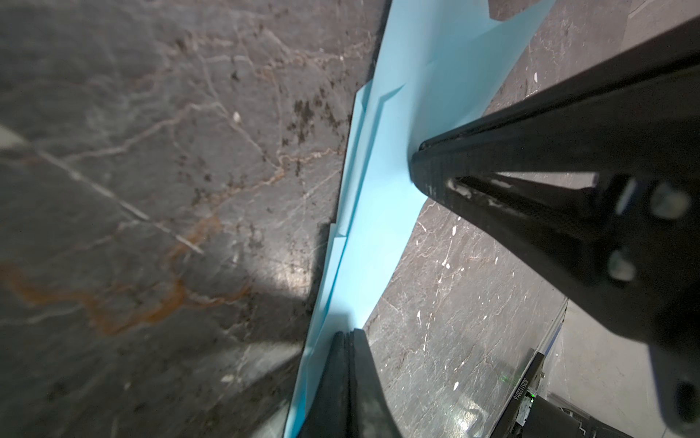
Question: Tell me whether the hand should shift up or down, as the wrist camera sees it, to point at the blue paper located at (421, 95).
A. up
B. down
Answer: A

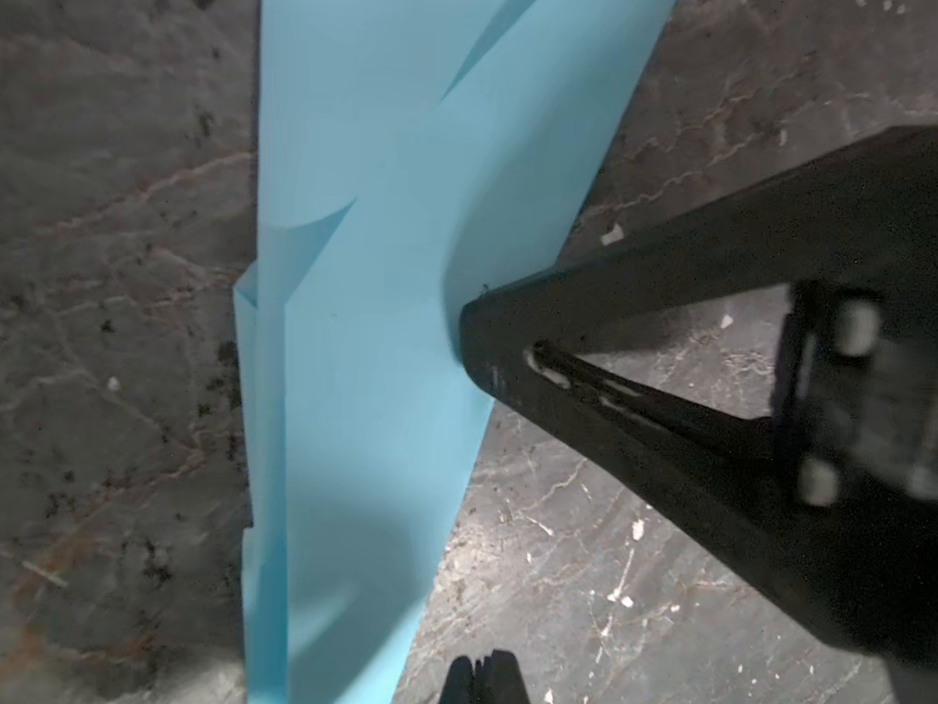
Question: Tell me whether the hand should shift up or down, as the wrist camera sees it, to point at the blue paper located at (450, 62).
A. down
B. up
Answer: B

